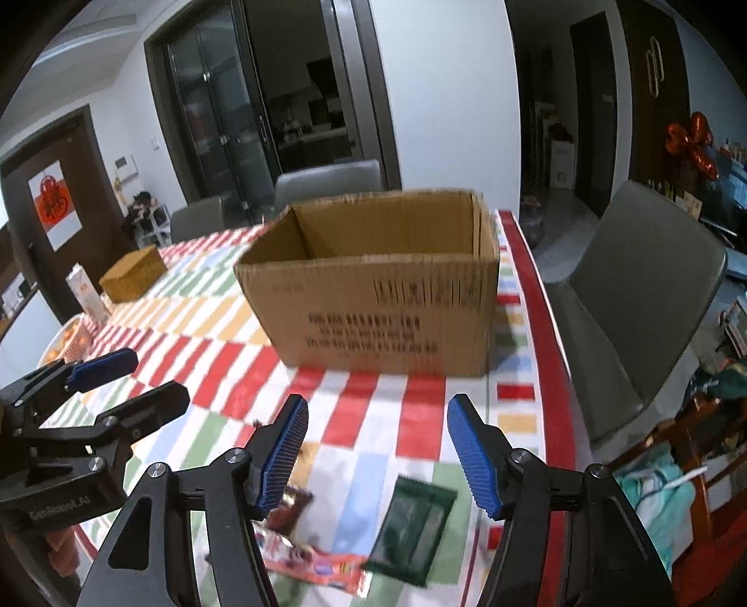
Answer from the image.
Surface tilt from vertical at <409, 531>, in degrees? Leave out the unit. 85
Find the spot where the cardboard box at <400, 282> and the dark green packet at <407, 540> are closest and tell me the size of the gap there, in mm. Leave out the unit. 107
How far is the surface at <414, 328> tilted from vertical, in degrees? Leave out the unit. 2
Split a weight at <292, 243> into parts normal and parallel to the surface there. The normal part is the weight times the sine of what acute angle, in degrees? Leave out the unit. 0
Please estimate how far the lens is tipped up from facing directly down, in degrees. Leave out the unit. 51
